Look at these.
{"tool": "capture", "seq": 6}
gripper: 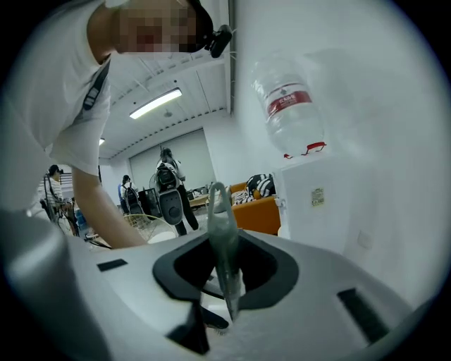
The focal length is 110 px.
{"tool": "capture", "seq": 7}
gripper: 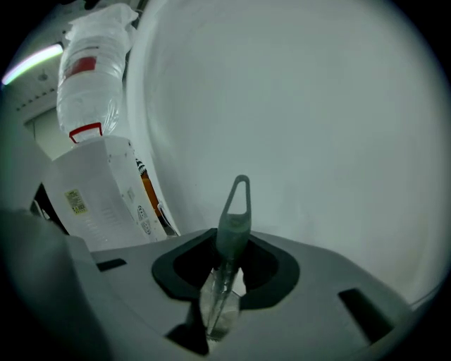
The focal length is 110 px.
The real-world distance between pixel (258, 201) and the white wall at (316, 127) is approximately 0.1 m.
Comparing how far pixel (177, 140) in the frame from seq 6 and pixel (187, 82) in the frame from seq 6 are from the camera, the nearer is pixel (187, 82) in the frame from seq 6.
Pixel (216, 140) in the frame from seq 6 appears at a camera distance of 3.4 m.
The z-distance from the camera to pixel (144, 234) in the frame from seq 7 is 0.3 m.
